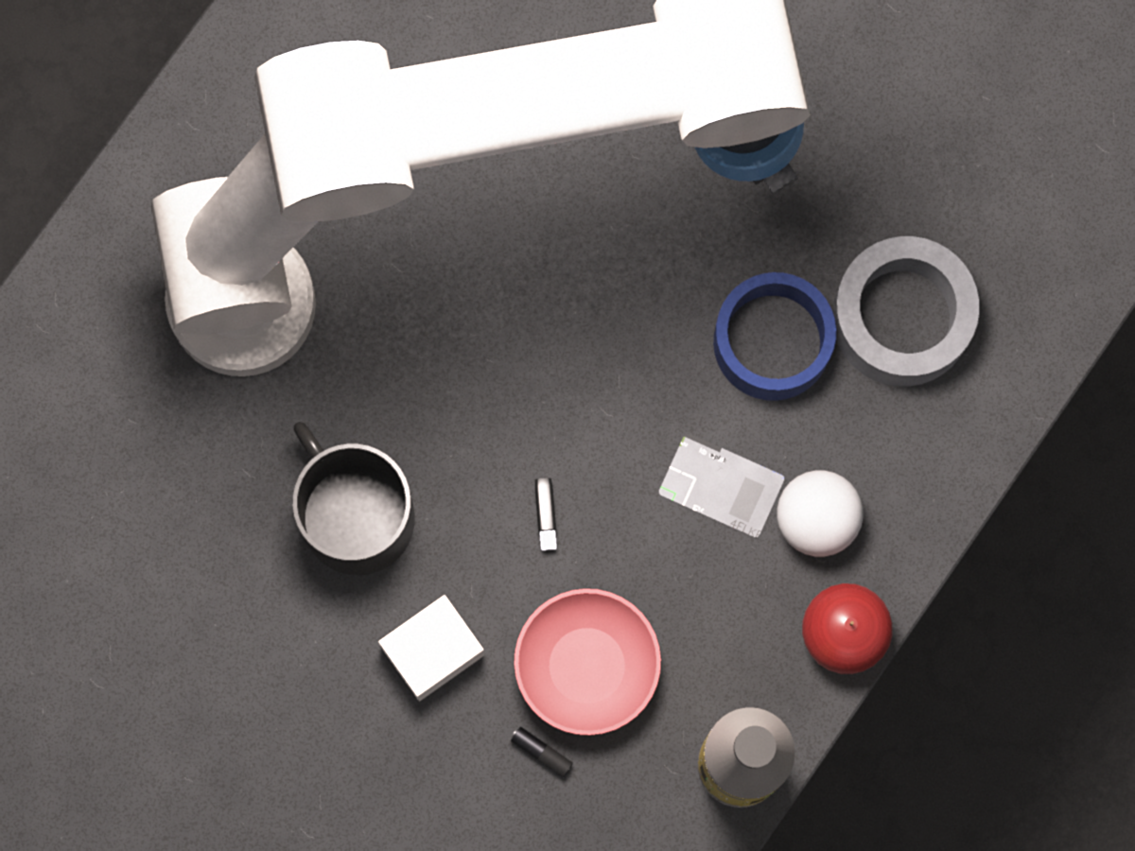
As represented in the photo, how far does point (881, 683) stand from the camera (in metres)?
3.365

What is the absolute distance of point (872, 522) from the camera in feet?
8.761

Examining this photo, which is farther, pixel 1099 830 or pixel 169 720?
pixel 1099 830

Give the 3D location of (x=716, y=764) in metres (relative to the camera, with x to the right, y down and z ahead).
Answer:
(0.109, 0.248, 2.491)

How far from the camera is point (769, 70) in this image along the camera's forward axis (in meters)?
2.259

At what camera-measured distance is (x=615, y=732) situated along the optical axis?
2.642 meters

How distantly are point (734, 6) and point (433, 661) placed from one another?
2.010 feet

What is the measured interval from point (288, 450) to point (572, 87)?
54.7 centimetres

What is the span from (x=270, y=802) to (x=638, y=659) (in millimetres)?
306

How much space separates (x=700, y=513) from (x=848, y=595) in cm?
14.3

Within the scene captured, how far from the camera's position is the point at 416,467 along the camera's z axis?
2.675 metres

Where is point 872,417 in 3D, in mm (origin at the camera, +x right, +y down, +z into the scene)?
(241, -6, 2684)

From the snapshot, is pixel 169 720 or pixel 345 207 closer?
pixel 345 207

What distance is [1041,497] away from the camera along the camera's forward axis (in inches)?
133.73

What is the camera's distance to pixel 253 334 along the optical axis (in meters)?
2.651

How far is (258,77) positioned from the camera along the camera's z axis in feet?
7.310

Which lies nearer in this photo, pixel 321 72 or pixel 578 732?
pixel 321 72
